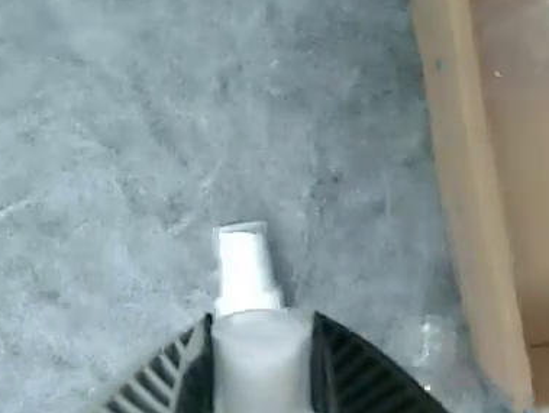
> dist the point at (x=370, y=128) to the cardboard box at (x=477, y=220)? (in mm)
around 59 millimeters
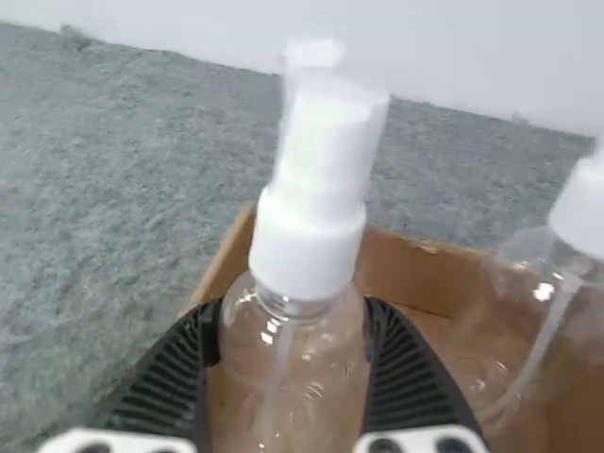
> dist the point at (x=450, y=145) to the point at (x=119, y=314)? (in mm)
around 335 millimeters
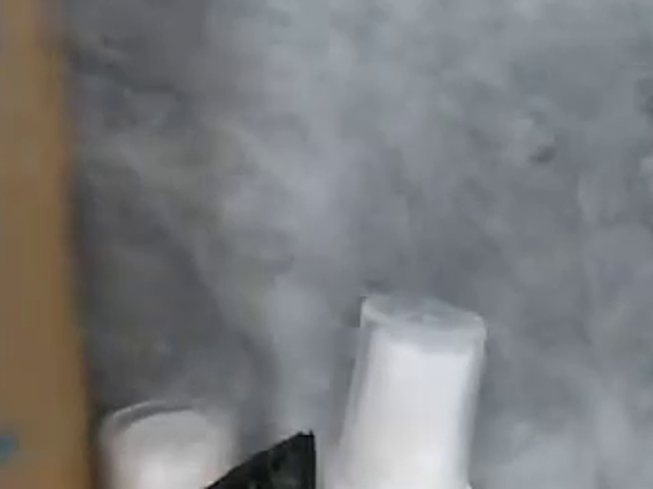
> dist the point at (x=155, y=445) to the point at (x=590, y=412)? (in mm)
around 68 millimeters
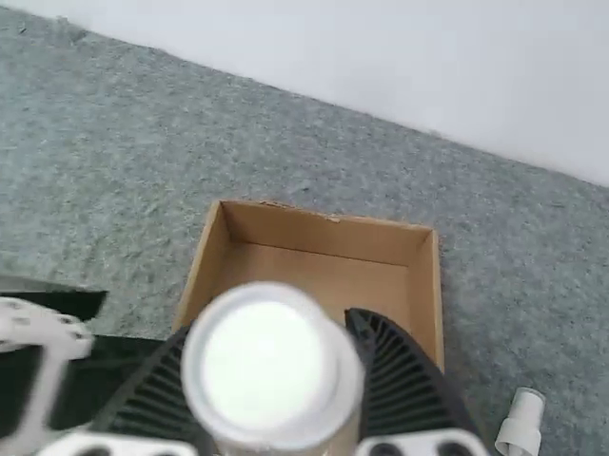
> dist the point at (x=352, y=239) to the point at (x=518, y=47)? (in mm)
around 280 millimeters
